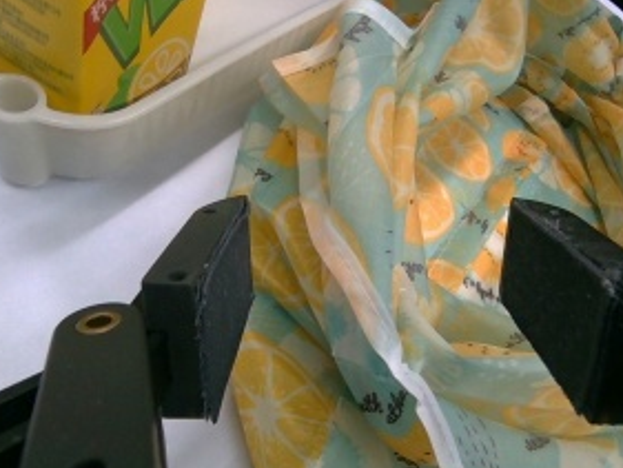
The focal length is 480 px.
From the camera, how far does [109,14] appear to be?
0.436ft

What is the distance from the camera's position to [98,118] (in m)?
0.147

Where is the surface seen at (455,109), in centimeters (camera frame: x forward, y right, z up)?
(19.2, 5.9, 5.0)

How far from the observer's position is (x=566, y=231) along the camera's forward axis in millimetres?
87

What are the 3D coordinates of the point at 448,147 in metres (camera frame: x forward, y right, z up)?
(0.264, 0.077, 0.048)

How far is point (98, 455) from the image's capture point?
48mm

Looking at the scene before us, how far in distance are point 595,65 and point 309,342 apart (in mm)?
239

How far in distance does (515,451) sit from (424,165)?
0.154 metres

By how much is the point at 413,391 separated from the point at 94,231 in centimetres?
12.2

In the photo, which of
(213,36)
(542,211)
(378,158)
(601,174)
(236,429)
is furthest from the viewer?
(601,174)

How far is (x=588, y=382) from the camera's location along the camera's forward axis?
0.248 ft

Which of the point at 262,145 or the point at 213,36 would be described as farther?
the point at 213,36

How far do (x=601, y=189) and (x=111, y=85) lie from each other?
27.1 cm

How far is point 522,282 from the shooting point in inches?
3.88

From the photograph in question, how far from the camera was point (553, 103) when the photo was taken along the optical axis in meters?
0.299

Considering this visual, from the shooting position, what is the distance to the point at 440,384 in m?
0.118

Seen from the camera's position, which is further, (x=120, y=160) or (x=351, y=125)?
(x=120, y=160)

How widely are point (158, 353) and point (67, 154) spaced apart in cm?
11.1

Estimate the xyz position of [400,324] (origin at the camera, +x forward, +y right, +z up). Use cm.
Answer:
(12.2, 2.3, -2.3)

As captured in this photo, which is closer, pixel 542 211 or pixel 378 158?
pixel 542 211

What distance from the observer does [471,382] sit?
12.2 cm

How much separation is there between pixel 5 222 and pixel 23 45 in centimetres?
5.9

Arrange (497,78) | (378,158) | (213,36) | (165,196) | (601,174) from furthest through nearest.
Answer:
(601,174) > (213,36) > (497,78) > (165,196) > (378,158)
